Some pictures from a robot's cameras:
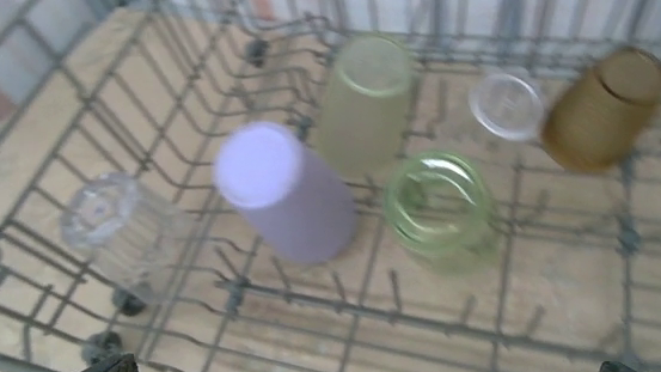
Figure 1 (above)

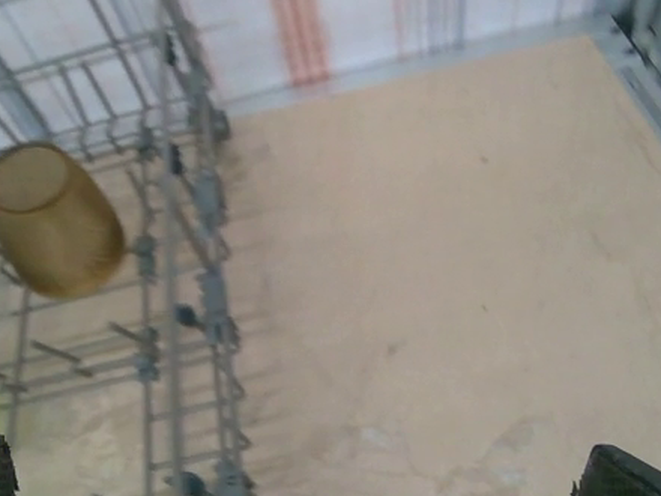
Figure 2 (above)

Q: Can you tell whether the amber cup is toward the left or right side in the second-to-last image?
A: right
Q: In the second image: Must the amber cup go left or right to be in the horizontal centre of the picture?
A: right
